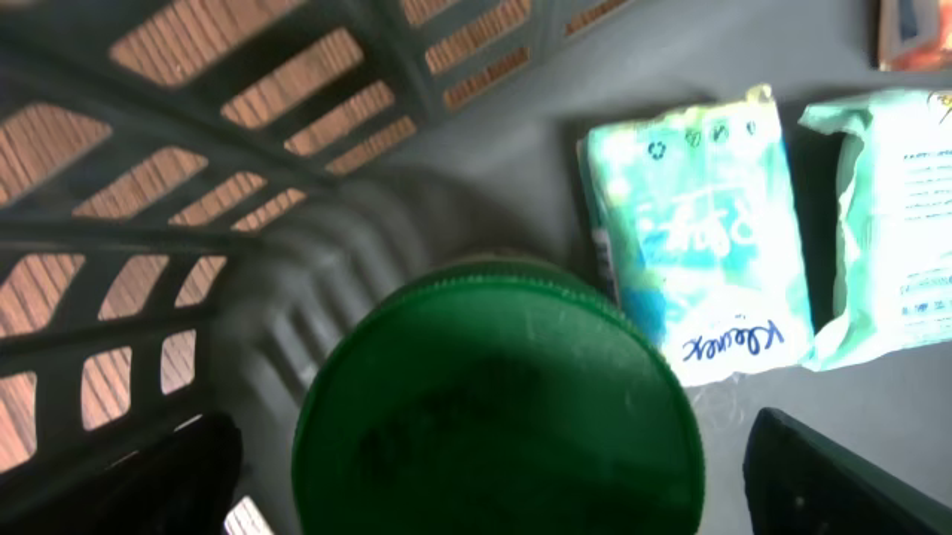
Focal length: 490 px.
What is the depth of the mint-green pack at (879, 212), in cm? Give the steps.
Real size ≈ 6.9 cm
Edge pixels: (875, 93), (885, 353)
Size in pixels = √((885 - 875)² + (353 - 93)²) = 260 px
Depth = focal length × real size / size in pixels = 490 × 6.9 / 260 = 13.0 cm
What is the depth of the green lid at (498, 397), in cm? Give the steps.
Real size ≈ 5.9 cm
Edge pixels: (306, 398), (684, 397)
Size in pixels = √((684 - 306)² + (398 - 397)²) = 378 px
Depth = focal length × real size / size in pixels = 490 × 5.9 / 378 = 7.6 cm
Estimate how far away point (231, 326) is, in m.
0.155
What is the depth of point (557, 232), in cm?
15.6
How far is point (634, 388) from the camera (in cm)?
7.5
